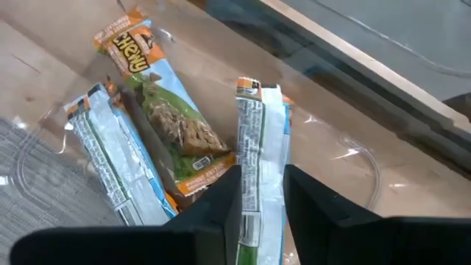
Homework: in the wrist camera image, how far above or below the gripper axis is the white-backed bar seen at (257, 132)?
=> 0.5 centimeters up
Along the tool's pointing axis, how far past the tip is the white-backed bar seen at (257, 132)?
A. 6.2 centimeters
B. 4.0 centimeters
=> B
